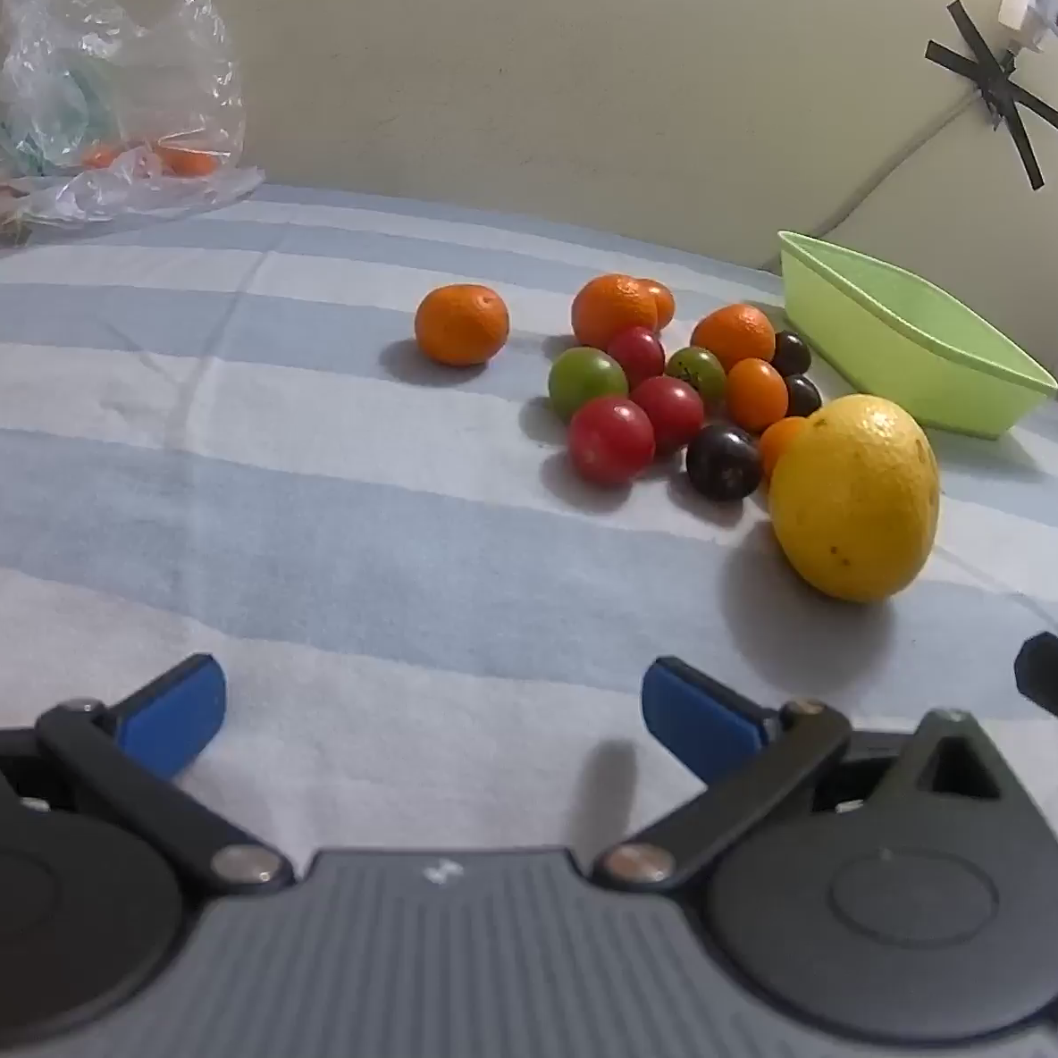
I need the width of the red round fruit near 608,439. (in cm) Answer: 2.9 cm
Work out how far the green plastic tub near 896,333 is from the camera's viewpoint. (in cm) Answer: 27.4 cm
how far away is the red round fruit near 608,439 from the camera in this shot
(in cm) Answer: 21.2 cm
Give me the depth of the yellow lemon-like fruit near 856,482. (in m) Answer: 0.170 m
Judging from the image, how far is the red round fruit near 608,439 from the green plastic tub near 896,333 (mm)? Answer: 201 mm
